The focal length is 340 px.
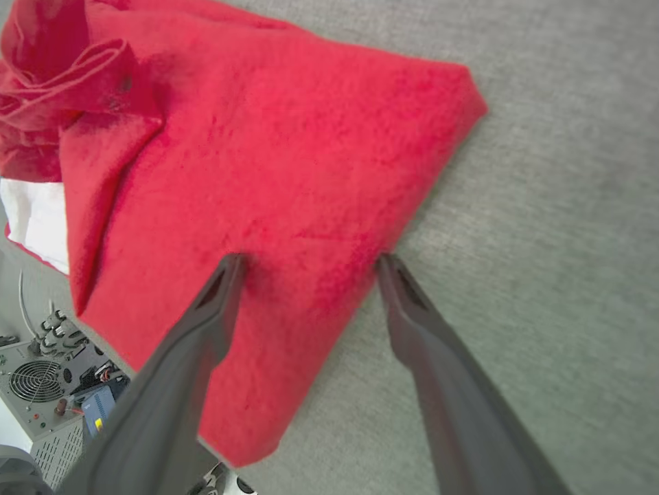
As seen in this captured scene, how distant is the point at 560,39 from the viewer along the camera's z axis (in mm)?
95

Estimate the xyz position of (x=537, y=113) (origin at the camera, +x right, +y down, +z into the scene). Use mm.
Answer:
(59, -38, 98)

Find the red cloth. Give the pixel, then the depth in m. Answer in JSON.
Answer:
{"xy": [292, 172], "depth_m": 0.118}

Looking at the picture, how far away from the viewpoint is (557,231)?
9.9 centimetres

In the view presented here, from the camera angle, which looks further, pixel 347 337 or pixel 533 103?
pixel 347 337

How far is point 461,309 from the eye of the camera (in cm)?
11.0

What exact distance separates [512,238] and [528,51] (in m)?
0.05

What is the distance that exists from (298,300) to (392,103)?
0.07 meters

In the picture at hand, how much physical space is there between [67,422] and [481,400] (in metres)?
0.83

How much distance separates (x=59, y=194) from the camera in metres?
0.17

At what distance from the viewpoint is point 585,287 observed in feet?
0.32

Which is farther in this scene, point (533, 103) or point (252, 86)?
point (252, 86)

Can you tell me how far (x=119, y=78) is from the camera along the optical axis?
0.12m

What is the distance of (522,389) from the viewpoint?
10.7 centimetres

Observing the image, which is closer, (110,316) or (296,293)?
(296,293)

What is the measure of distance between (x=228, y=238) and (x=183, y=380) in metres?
0.07

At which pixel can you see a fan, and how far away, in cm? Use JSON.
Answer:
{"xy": [29, 385], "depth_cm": 61.7}

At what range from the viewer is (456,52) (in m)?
0.10

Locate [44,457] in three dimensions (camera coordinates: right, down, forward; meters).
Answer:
(-0.546, 0.405, 0.583)
